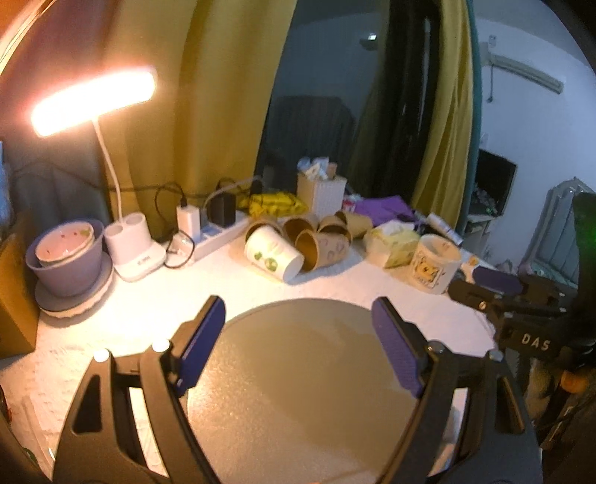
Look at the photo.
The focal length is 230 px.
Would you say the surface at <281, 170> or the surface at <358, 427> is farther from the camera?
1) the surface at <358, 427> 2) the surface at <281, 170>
2
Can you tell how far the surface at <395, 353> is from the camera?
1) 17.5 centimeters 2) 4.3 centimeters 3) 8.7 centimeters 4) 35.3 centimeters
3
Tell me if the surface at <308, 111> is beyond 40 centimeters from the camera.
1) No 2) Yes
2
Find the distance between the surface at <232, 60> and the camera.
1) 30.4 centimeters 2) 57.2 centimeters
1
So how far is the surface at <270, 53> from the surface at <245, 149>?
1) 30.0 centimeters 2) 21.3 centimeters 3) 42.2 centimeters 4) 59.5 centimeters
2
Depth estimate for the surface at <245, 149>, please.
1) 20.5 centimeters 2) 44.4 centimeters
2
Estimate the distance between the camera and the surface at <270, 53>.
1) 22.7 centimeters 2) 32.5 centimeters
2
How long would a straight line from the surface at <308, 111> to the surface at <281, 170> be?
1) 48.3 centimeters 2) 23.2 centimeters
2
